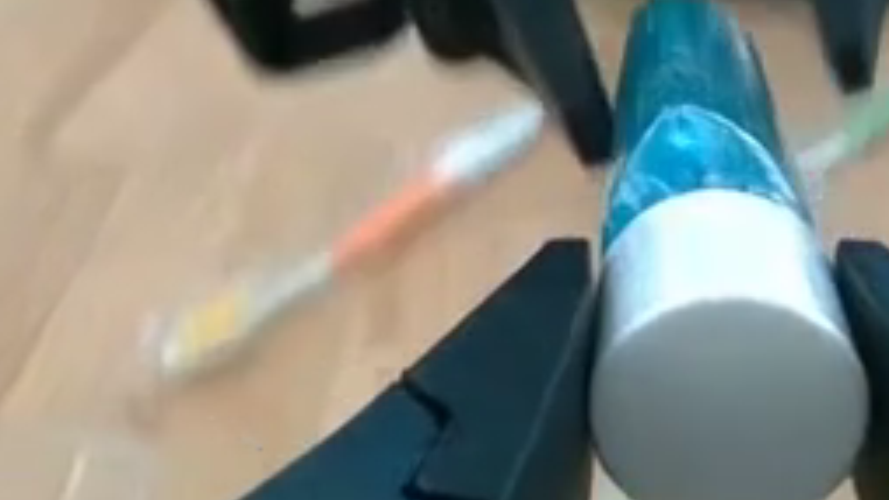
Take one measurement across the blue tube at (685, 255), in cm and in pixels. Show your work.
True size ≈ 1.9 cm
Edges: (600, 255), (824, 255)
Size in the image = 824 - 600 = 224 px
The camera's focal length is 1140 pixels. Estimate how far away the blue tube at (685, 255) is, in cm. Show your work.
Depth = focal length * true size / size in the image = 1140 * 1.9 / 224 = 9.7 cm
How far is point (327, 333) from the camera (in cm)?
35.9
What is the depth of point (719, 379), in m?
0.08
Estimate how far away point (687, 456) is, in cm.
8.3
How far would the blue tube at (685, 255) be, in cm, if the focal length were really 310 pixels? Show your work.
Depth = focal length * true size / size in the image = 310 * 1.9 / 224 = 2.6 cm
